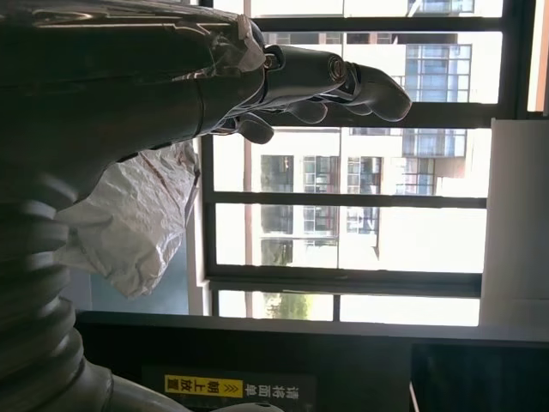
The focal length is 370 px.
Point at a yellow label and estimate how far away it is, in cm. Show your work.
Location: (185, 385)
Edge pixels: (165, 383), (242, 389)
Span in pixels = √((242 - 165)² + (389 - 383)²) = 77 px
Actual span ≈ 8.5 cm
Depth = focal length · actual span / span in pixels = 370 · 8.5 / 77 = 40.8 cm
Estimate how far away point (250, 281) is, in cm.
212.2
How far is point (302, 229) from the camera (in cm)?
213.2
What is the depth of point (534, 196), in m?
1.765
